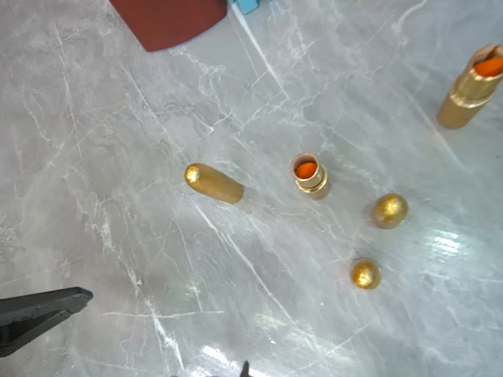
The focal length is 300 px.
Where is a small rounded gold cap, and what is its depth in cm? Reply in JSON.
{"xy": [389, 212], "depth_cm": 17.1}
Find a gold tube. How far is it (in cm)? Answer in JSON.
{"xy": [471, 91], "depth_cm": 15.1}
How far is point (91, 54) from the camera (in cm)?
35.0
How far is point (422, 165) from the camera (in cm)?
19.7
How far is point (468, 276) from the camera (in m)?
0.182
